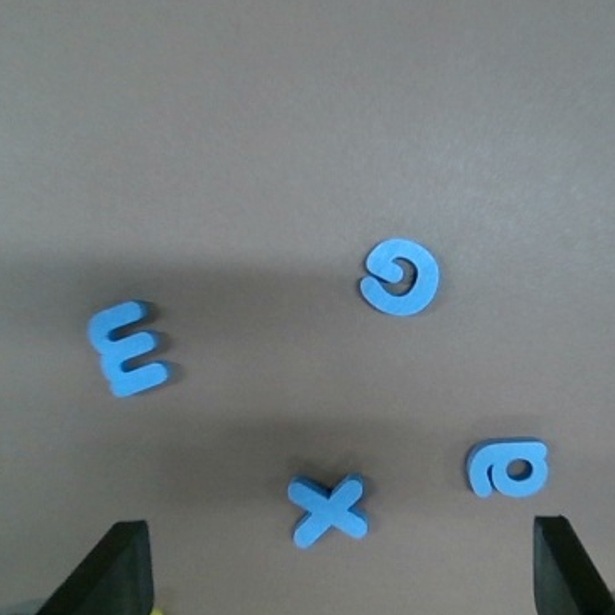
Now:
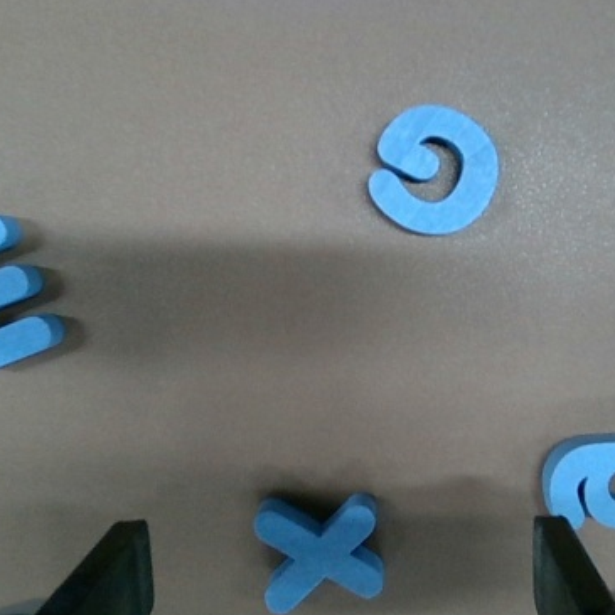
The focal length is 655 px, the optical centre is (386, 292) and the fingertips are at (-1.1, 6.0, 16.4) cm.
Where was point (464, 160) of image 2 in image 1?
[418, 271]
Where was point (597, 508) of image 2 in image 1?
[499, 483]
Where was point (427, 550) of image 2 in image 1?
[394, 508]
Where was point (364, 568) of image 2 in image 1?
[355, 519]
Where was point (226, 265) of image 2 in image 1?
[273, 331]
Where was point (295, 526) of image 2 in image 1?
[313, 492]
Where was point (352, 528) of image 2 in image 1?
[348, 494]
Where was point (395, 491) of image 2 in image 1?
[375, 471]
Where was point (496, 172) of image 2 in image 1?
[437, 279]
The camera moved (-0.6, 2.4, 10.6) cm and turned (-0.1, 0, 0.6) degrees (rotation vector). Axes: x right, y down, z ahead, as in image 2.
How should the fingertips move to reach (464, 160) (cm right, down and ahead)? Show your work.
Match in image 1: (418, 271)
Lens distortion: small
Without the rotation = (418, 271) rotated by (0.1, 0, -0.6) degrees = (418, 270)
Shift in y = 270 − 160 = 110 px
Pixels from centre = 270 − 292 = -22 px
Depth = (focal length × move down − pixels from centre × move ahead) / shift = (655 × 2.4 − (-22) × 10.6) / 110 = (1572 − (-233.2)) / 110 = 1805.2 / 110 = 16.4 cm
Right of the camera = (x − centre x) × depth / focal length = (464 − 386) × 16.4 / 655 = 2.0 cm
Down from the camera = (y − centre y) × depth / focal length = (160 − 292) × 16.4 / 655 = -3.3 cm
Offset = (right, down, depth) − fingertips = (2.0, -3.3, 16.4) − (-1.1, 6.0, 16.4) = (3.1, -9.3, 0.0) cm
If I closed now, would that point be between the fingertips? no
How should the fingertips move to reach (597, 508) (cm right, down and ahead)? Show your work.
Match in image 1: (499, 483)
Lens distortion: small
Without the rotation = (499, 483) rotated by (0.1, 0, -0.6) degrees = (501, 481)
Shift in x = 501 − 597 = -96 px
Pixels from centre = 501 − 386 = 115 px
Depth = (focal length × move right − pixels from centre × move ahead) / shift = (655 × (-0.6) − 115 × 10.6) / (-96) = (-393 − 1219) / (-96) = -1612 / (-96) = 16.8 cm
Right of the camera = (x − centre x) × depth / focal length = (597 − 386) × 16.8 / 655 = 5.4 cm
Down from the camera = (y − centre y) × depth / focal length = (508 − 292) × 16.8 / 655 = 5.5 cm
Offset = (right, down, depth) − fingertips = (5.4, 5.5, 16.8) − (-1.1, 6.0, 16.4) = (6.5, -0.5, 0.4) cm
If I closed now, would that point be between the fingertips? no
